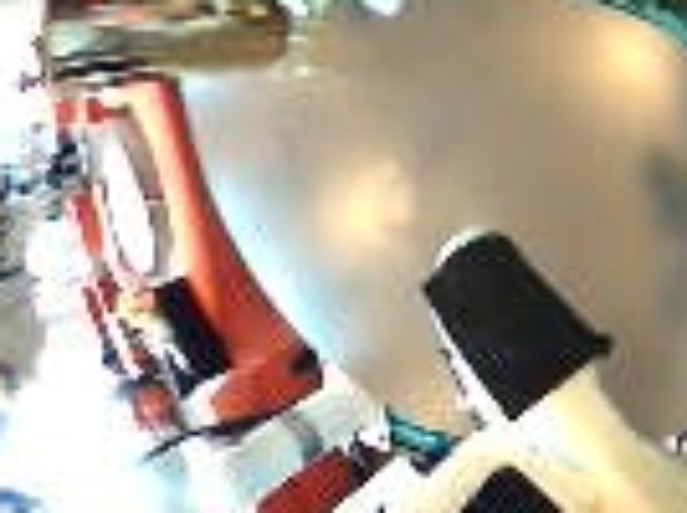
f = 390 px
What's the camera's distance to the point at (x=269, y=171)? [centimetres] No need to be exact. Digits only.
55

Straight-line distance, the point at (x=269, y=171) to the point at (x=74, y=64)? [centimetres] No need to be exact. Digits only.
32

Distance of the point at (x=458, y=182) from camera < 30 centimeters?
No

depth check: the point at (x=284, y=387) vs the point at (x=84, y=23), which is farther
point at (x=284, y=387)

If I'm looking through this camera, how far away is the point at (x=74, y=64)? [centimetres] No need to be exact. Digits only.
28

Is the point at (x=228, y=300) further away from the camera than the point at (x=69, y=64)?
Yes

